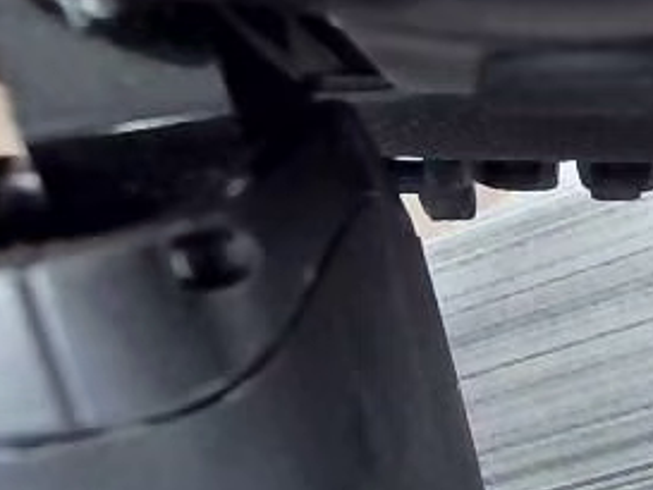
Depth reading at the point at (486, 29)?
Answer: Approximately 5.2cm.
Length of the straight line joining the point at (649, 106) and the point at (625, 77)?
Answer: Approximately 0.8cm.
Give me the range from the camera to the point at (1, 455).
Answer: Approximately 5.3cm.
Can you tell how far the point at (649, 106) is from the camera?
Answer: Approximately 6.1cm.
